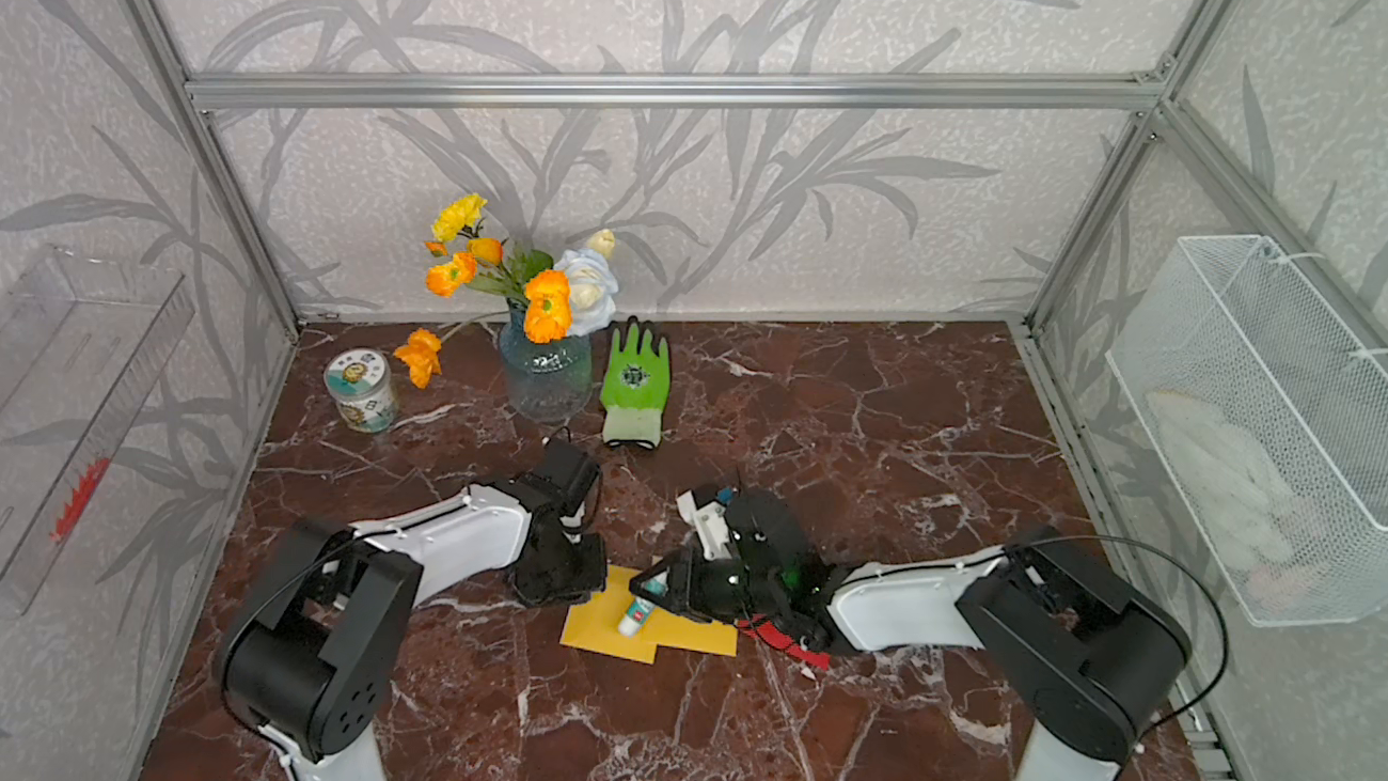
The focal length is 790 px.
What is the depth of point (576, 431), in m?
1.097
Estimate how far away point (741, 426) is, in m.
1.107
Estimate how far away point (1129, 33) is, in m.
0.934
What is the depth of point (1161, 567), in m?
1.006
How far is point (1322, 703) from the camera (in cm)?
77.6
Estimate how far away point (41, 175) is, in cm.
76.3
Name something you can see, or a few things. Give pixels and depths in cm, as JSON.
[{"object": "white wire mesh basket", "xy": [1308, 505], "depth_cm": 76.8}, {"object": "green work glove", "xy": [634, 390], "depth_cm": 113.7}, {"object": "blue glass vase", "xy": [549, 384], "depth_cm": 111.2}, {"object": "orange yellow artificial flowers", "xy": [572, 294], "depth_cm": 79.8}, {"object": "white cloth in basket", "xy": [1243, 503], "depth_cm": 77.0}, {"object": "small printed tin can", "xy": [363, 390], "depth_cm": 105.0}]
